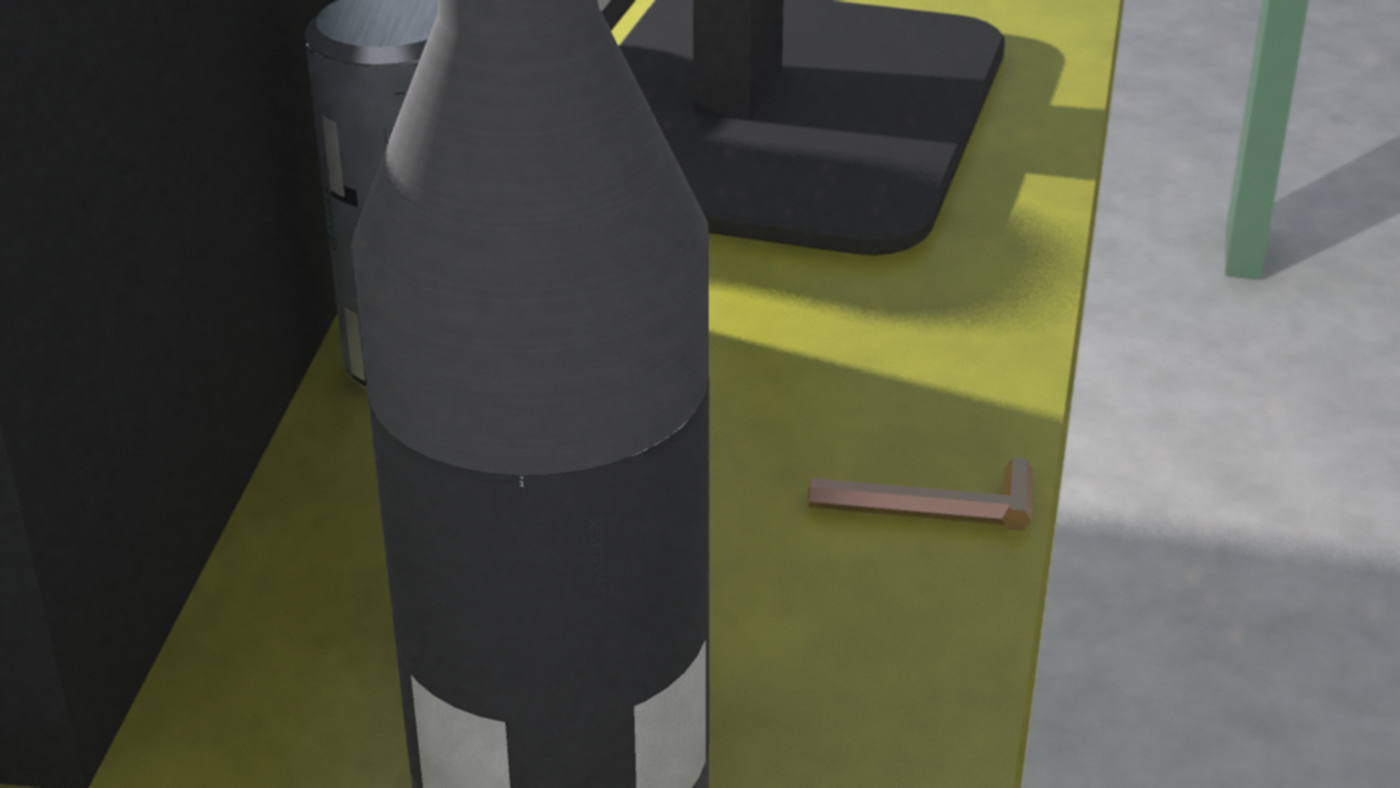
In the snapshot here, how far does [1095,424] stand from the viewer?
2126 millimetres

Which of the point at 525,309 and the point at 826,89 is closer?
the point at 525,309

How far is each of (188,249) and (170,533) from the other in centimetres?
8.4

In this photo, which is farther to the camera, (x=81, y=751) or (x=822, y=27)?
(x=822, y=27)

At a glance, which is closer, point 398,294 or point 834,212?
point 398,294

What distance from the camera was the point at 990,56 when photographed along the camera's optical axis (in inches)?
36.69

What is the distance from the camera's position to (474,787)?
48.6 cm

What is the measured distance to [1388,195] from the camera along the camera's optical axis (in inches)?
99.71

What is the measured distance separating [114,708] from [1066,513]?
4.966 feet

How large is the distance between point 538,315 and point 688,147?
458 millimetres

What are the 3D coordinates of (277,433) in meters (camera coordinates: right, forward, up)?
(-0.144, 0.705, -0.013)

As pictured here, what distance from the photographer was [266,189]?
678 mm

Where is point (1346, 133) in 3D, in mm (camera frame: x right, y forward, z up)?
(836, 2672, 337)

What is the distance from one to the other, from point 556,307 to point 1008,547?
28.0 cm

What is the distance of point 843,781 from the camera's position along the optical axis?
566 mm

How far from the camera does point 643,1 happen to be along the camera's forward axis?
1009 millimetres

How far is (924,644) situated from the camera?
0.61 metres
